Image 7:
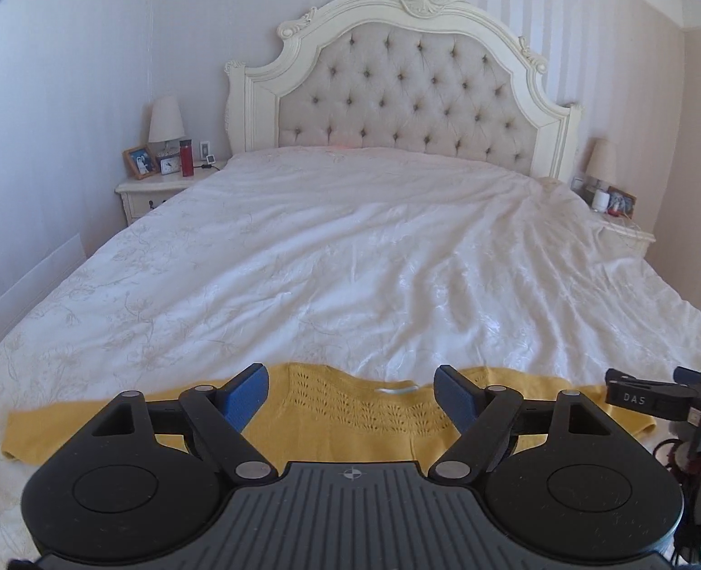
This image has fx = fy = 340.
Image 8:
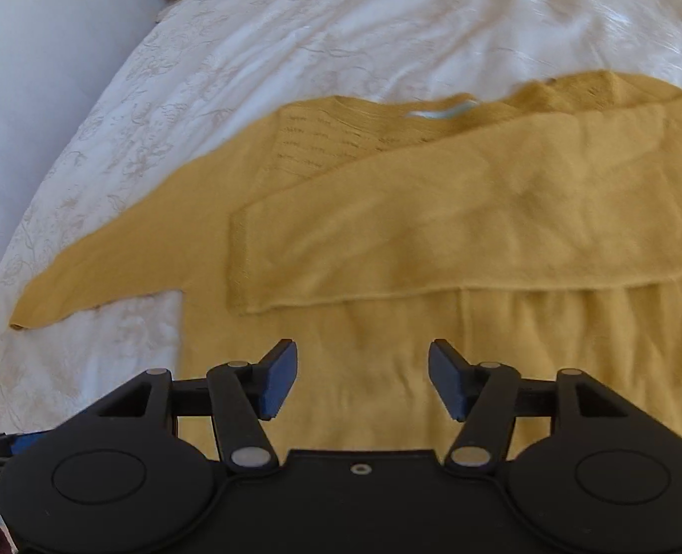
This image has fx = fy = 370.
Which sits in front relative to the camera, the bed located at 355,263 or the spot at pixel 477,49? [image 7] The bed located at 355,263.
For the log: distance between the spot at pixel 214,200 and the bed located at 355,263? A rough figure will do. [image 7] ~49 centimetres
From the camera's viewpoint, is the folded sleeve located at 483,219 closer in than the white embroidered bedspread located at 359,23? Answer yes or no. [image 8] yes
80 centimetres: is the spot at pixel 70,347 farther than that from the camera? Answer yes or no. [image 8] no
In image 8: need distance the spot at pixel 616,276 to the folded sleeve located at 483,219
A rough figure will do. Best guess: 8 centimetres.
